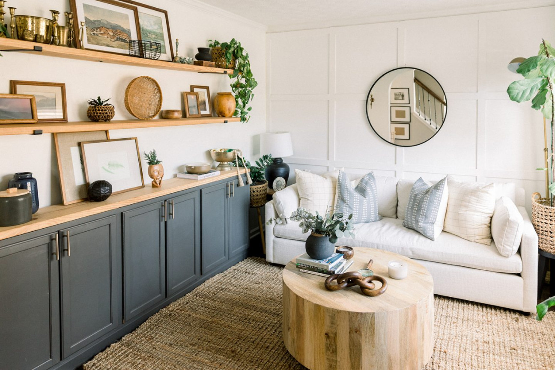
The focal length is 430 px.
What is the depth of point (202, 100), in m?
4.05
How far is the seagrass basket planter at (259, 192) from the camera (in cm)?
432.8
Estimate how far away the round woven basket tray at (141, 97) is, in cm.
330.5
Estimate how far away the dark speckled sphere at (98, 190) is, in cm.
269.7
